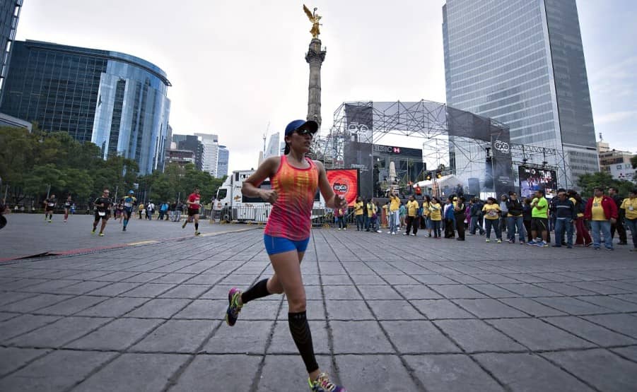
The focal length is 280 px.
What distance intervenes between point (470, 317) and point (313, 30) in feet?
130

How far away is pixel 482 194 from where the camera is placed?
1261 inches

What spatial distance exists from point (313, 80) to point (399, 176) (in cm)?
1855

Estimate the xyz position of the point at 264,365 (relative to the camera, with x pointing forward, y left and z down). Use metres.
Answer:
(1.79, 0.34, 1.07)

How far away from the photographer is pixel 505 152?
29.3 meters

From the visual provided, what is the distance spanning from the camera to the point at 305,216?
2039 millimetres

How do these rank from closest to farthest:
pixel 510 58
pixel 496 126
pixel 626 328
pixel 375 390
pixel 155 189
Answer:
pixel 375 390, pixel 626 328, pixel 496 126, pixel 155 189, pixel 510 58

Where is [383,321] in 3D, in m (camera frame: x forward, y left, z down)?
(2.56, -0.59, 1.13)

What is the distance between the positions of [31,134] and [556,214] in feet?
167

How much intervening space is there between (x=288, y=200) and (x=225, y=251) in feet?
17.6

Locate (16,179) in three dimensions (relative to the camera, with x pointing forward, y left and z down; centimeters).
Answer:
(3141, 3349, -188)

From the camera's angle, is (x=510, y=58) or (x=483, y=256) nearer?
(x=483, y=256)

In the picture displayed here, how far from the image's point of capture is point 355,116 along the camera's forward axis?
2484 centimetres

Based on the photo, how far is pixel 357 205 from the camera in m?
17.0

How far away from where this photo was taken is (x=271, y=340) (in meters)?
2.18

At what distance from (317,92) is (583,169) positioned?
84.8 metres

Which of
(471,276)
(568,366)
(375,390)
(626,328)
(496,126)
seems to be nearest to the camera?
(375,390)

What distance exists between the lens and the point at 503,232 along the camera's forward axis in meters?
17.7

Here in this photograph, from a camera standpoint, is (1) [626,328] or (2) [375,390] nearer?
(2) [375,390]

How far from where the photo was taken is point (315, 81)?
3522cm

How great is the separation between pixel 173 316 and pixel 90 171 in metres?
55.8

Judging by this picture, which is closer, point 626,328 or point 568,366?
point 568,366

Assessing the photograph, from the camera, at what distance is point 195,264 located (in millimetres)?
5090
